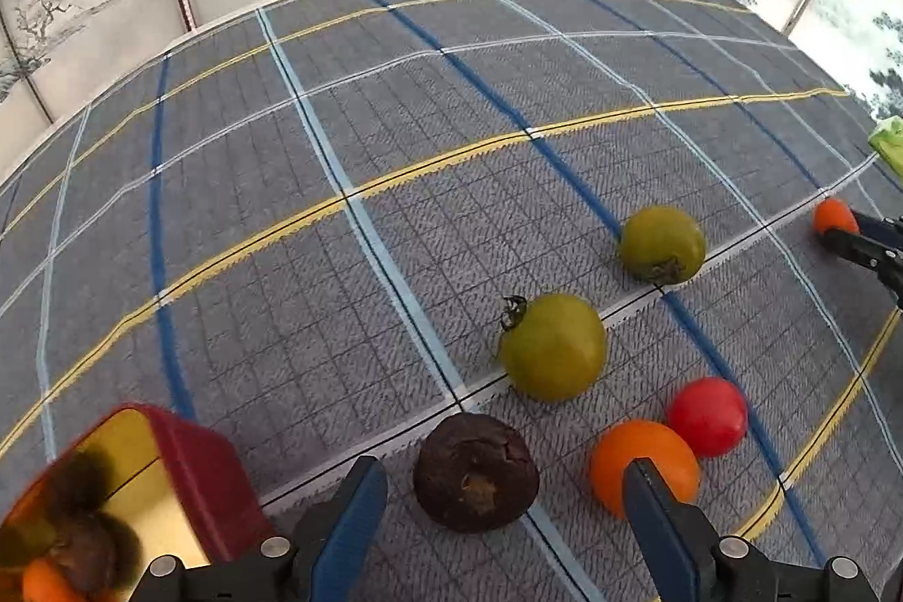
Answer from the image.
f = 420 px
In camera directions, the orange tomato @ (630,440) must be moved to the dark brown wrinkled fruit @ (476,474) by 1.9 in to the left, 0.3 in down and 0.3 in back.
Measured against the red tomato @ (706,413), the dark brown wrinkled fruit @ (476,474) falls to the left in the image.
